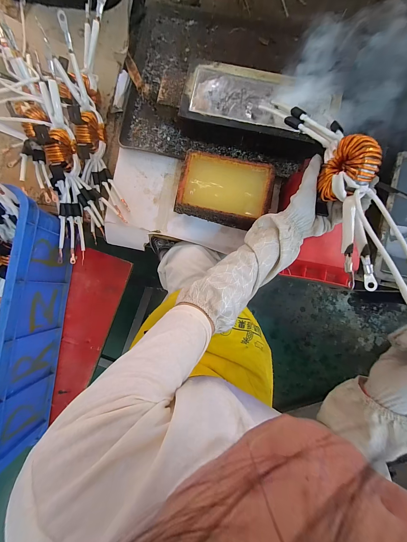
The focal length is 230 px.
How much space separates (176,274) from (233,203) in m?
0.201

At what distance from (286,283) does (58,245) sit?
3.775 feet

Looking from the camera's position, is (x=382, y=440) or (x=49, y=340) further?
(x=49, y=340)

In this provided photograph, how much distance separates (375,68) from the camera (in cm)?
47.8

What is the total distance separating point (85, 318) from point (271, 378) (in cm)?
50.4

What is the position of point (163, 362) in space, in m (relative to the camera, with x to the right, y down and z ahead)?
(-0.045, 0.102, 0.252)

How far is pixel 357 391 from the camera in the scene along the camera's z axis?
31.9 cm

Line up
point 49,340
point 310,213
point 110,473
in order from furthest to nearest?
1. point 49,340
2. point 310,213
3. point 110,473

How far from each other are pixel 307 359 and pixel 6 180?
151.8 cm

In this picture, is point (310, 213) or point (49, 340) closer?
point (310, 213)

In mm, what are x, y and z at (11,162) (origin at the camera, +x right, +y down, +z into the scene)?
(-500, -284, 590)

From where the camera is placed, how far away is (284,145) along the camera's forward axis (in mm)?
550

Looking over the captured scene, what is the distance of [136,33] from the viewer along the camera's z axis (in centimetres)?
60.2

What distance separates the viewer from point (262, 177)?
49.7 centimetres

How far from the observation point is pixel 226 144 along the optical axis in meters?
0.570

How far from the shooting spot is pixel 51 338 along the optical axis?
1.919 ft

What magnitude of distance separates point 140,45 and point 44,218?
20.04 inches

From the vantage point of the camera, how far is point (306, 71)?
1.566ft

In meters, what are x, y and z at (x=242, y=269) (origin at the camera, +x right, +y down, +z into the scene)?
(0.063, -0.003, 0.365)

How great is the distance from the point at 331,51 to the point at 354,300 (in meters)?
1.218

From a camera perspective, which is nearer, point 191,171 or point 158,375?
point 158,375

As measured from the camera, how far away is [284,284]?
1.329m

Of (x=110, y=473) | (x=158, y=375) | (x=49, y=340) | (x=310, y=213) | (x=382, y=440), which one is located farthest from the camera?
(x=49, y=340)
